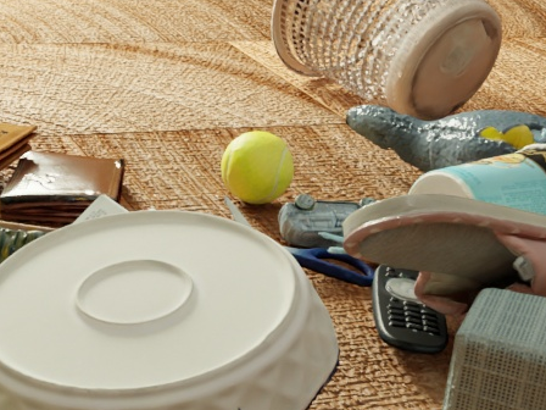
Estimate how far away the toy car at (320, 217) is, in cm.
94.1
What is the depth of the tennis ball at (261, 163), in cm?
100.9
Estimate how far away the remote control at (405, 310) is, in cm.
82.3
